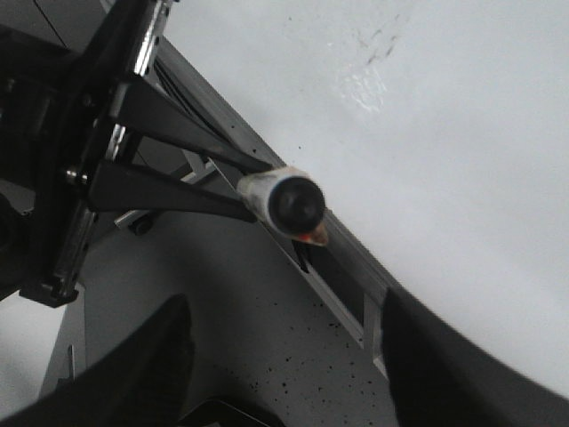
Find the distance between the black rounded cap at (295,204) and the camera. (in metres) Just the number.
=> 0.125
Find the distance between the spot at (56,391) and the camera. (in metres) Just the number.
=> 0.067
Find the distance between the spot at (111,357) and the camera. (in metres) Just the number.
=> 0.080
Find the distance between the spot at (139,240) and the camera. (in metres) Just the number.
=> 1.340
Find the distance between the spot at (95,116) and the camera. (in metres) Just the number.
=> 0.182
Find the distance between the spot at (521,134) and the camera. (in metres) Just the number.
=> 0.211
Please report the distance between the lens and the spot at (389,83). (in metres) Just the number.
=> 0.258
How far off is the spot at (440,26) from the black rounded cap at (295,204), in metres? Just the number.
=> 0.167
